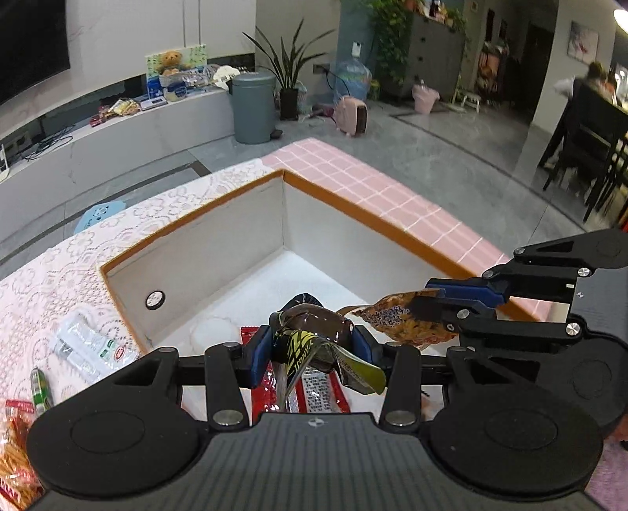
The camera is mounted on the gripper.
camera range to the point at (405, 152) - 1548 mm.
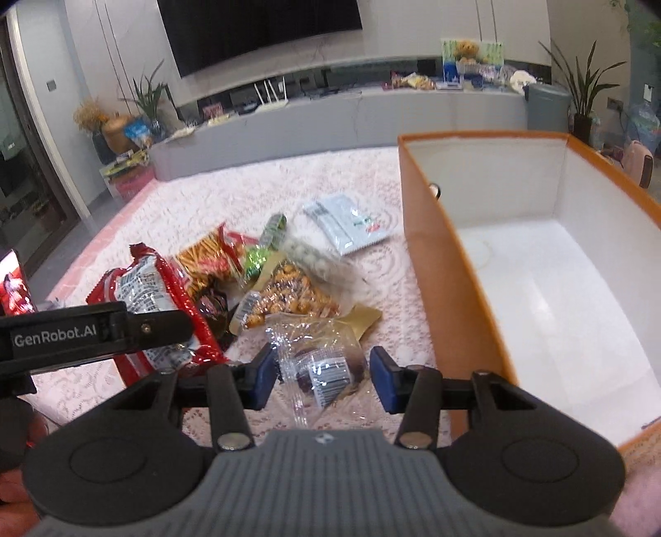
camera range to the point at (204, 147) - 1728 mm.
